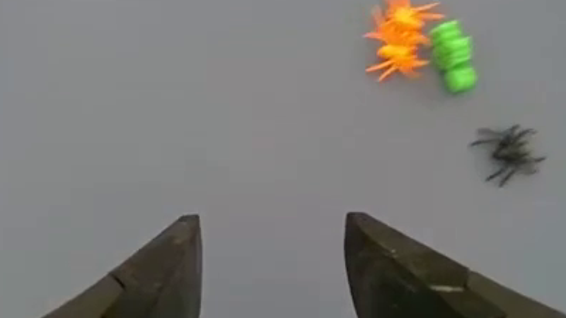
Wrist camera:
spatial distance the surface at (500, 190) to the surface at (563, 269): 0.046 m
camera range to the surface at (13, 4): 0.226 m
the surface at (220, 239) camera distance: 0.214 m
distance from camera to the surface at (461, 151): 0.243 m
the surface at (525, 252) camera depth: 0.235 m
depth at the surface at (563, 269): 0.236 m
